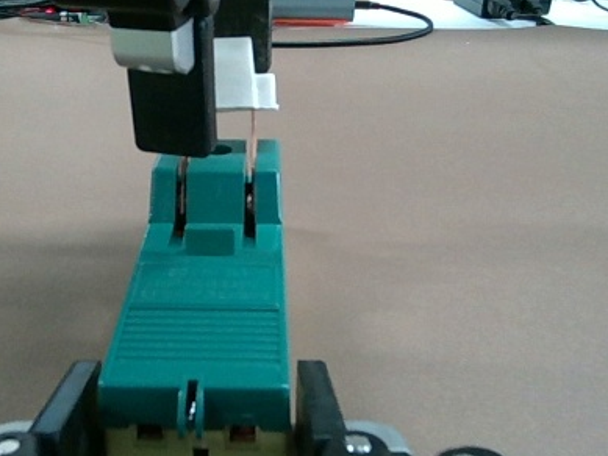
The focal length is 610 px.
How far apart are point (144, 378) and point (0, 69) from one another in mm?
407

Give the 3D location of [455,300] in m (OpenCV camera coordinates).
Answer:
(0.051, 0.024, 0.213)

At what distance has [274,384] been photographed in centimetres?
13.5

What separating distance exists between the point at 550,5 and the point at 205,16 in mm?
663

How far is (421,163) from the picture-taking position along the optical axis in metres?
0.314

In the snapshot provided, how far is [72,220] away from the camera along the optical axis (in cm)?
25.0

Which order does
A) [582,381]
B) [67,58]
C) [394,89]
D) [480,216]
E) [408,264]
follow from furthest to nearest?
[67,58] → [394,89] → [480,216] → [408,264] → [582,381]

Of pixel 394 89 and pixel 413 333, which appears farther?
pixel 394 89

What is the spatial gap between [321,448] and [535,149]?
0.256m

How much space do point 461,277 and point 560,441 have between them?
0.241ft

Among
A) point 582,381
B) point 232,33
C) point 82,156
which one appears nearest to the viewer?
point 582,381

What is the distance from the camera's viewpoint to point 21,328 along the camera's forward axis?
18.9cm

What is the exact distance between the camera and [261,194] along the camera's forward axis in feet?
0.620

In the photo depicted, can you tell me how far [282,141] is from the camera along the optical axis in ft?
1.099

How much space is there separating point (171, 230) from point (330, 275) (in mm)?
65

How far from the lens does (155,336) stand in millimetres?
146

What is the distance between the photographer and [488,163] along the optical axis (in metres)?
0.317

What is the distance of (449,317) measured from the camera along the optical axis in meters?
0.204

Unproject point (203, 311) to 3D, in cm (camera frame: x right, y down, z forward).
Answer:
(-2.6, 2.1, 15.4)

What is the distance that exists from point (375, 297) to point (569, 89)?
0.295 m

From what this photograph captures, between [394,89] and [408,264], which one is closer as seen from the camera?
[408,264]

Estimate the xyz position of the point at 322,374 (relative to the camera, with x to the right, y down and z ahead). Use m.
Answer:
(0.004, 0.036, 0.154)
